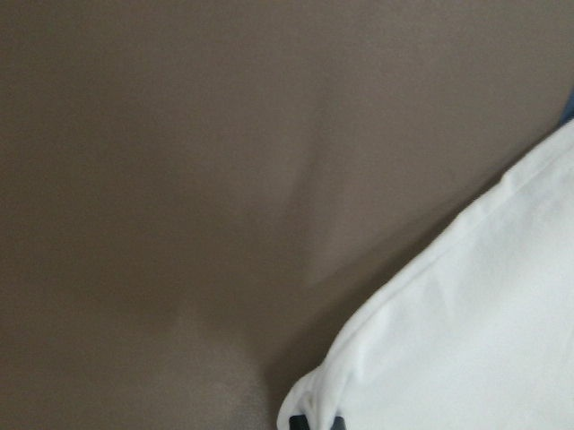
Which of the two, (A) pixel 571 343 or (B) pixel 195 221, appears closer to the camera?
(B) pixel 195 221

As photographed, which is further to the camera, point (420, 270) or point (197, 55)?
point (420, 270)

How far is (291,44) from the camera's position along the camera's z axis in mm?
152

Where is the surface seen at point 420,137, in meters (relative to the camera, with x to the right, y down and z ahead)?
(0.054, -0.033, 0.170)

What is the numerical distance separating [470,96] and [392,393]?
0.420ft

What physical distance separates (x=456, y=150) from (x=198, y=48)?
0.364ft

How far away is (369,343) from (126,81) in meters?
0.130

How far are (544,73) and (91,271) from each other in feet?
0.663

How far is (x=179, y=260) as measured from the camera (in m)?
0.151

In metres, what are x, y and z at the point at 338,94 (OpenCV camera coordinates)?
(0.019, -0.047, 0.159)

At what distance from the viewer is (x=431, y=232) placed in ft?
0.580

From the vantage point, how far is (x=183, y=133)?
146mm

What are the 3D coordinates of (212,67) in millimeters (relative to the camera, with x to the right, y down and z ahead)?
(-26, -52, 145)

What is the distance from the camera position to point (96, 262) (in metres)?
0.143

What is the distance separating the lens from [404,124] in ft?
0.551

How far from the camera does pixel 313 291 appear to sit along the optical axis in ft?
0.543

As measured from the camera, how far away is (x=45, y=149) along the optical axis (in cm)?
13.5

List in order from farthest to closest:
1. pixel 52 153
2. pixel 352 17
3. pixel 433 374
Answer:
pixel 433 374
pixel 352 17
pixel 52 153

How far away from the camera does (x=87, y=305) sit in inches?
5.67

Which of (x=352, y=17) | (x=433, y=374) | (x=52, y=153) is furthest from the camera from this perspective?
(x=433, y=374)

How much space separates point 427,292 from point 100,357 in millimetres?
127

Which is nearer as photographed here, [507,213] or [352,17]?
[352,17]

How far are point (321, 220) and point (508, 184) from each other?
0.084 meters
